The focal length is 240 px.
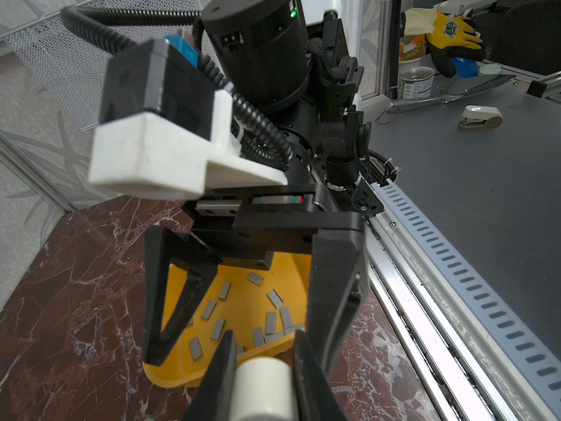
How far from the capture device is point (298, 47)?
0.145 m

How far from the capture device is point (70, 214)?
64.9cm

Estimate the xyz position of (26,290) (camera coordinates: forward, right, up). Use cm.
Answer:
(48.3, -55.7, -16.3)

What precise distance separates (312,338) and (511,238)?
15.51 inches

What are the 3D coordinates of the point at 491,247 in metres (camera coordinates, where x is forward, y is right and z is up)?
(0.348, 0.293, -0.047)

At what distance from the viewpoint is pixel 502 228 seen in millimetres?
364

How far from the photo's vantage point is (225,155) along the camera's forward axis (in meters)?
0.092

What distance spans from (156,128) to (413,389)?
0.333 m

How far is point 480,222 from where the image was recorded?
377 mm

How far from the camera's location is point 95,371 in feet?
1.113

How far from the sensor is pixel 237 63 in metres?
0.139

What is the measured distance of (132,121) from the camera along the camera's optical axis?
0.067 m

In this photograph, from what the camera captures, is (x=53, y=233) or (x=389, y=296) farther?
(x=53, y=233)

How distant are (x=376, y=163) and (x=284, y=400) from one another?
51.5 cm

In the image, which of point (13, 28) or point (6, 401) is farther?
point (13, 28)

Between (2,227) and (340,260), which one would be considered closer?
(340,260)

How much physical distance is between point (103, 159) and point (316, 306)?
0.317ft

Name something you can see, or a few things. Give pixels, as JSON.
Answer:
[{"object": "tray", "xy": [178, 379]}]
